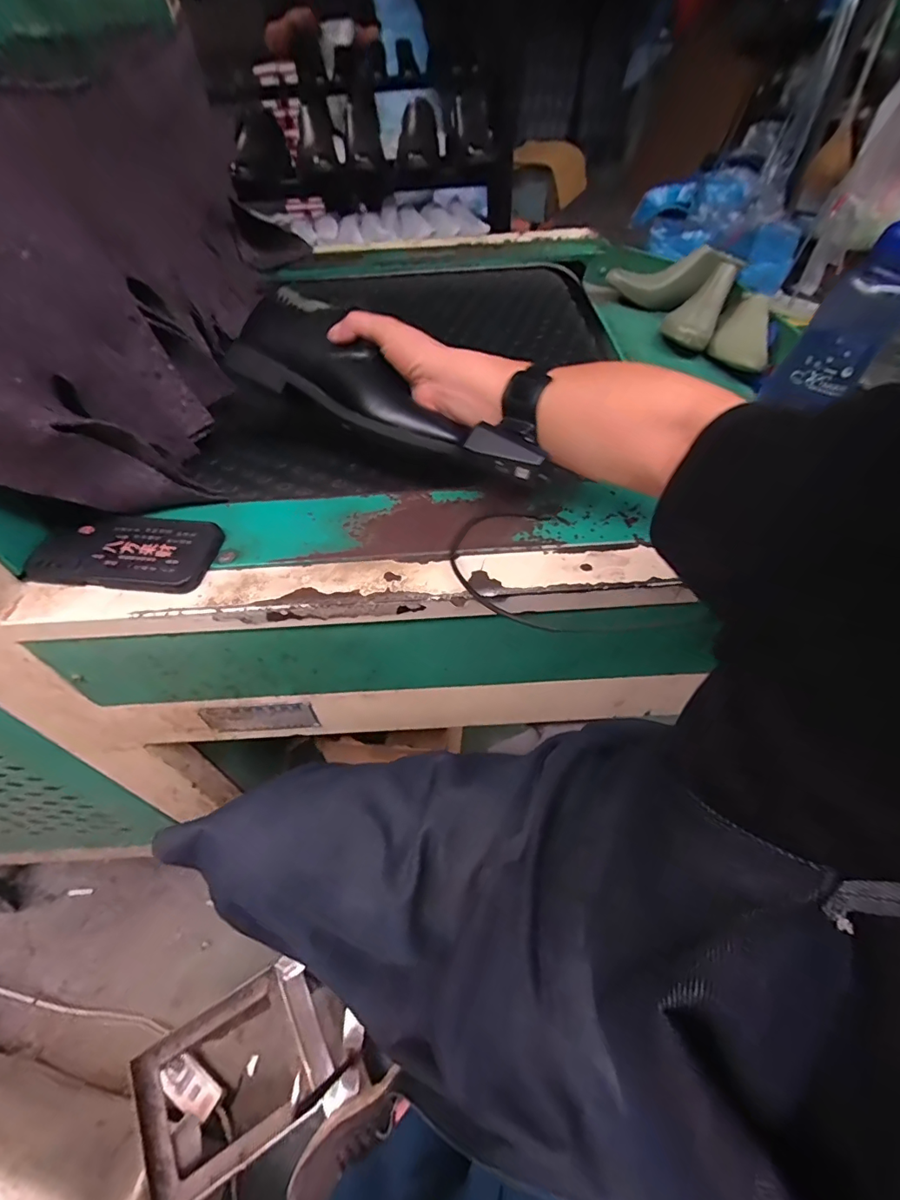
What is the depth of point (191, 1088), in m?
0.84
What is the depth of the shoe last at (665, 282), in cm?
94.5
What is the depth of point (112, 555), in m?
0.46
